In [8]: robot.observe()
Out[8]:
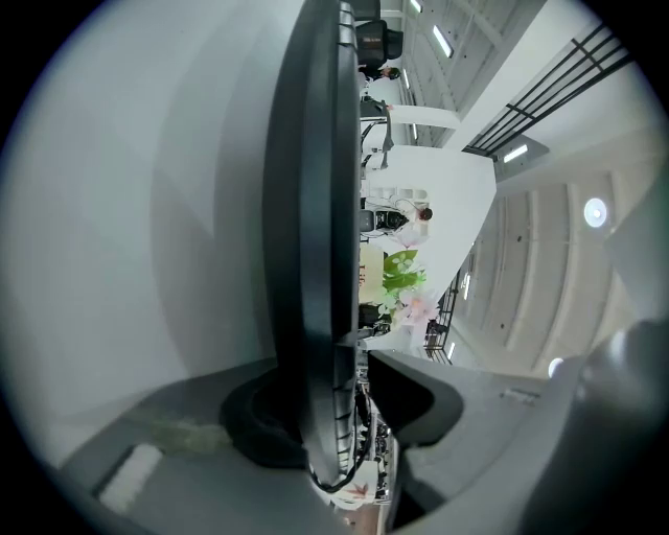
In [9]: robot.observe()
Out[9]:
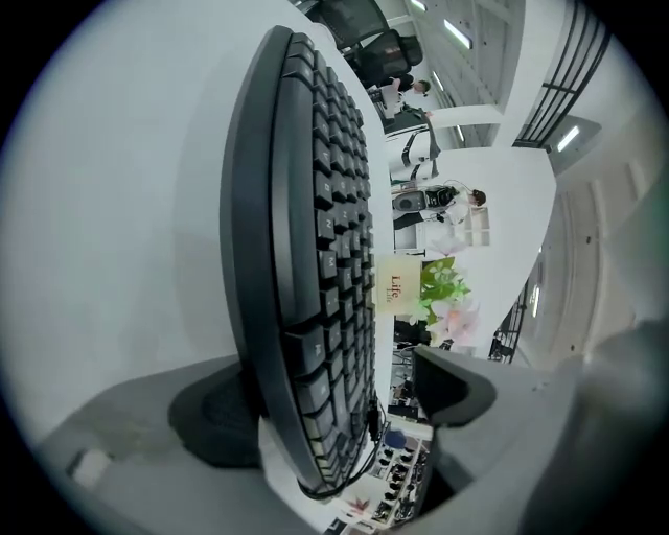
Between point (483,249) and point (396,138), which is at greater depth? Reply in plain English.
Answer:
Point (483,249) sits farther back.
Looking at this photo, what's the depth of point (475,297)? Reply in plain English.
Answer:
About 226 cm.
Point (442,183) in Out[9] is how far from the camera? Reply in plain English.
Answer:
The camera is 229 cm from point (442,183) in Out[9].
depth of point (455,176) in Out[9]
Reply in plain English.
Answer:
I'd say 216 cm.
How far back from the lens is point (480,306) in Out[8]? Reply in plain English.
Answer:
Close to 487 cm.
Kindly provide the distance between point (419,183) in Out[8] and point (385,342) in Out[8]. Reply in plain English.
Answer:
~488 cm
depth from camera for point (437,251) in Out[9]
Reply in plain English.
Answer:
That's 251 cm.
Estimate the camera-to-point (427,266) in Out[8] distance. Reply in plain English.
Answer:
That's 288 cm.
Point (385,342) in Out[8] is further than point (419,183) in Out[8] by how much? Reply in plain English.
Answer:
Roughly 255 cm.
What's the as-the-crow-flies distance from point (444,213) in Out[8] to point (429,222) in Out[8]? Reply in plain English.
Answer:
Somewhere around 37 cm.
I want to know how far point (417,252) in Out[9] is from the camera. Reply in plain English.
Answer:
I'd say 245 cm.
